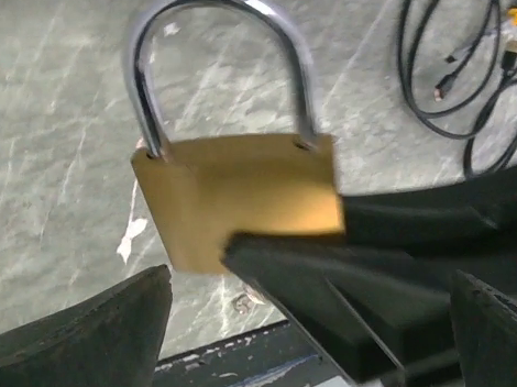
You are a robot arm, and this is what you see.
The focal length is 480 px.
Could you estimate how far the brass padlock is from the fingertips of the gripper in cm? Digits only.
4

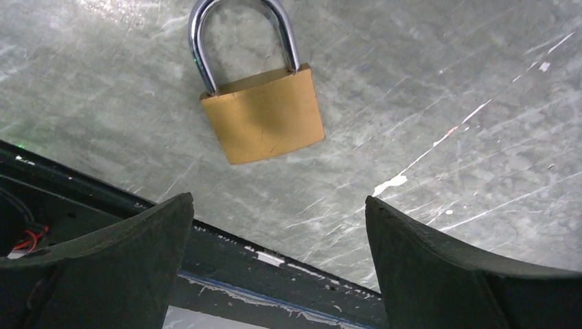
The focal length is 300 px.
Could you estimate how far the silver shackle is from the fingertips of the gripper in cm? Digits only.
9

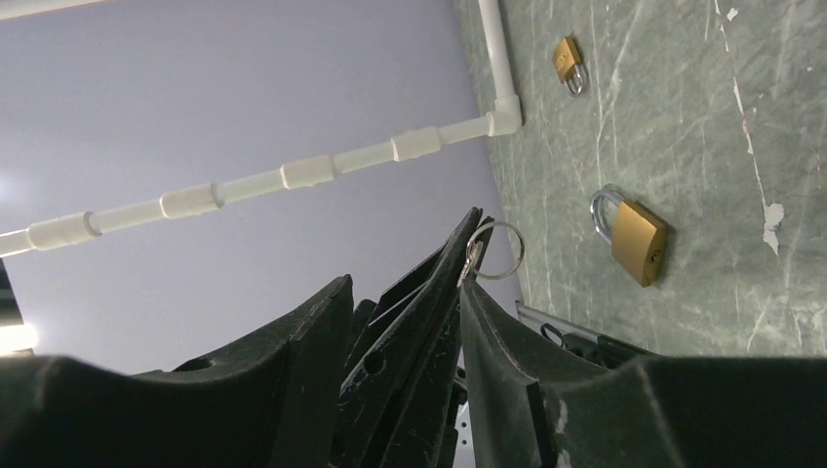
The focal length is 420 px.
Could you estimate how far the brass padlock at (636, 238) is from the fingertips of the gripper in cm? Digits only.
30

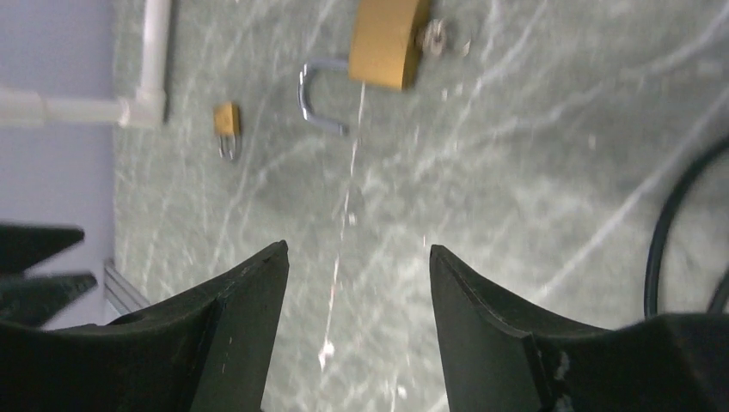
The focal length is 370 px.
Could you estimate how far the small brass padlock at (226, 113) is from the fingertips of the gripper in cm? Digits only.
30

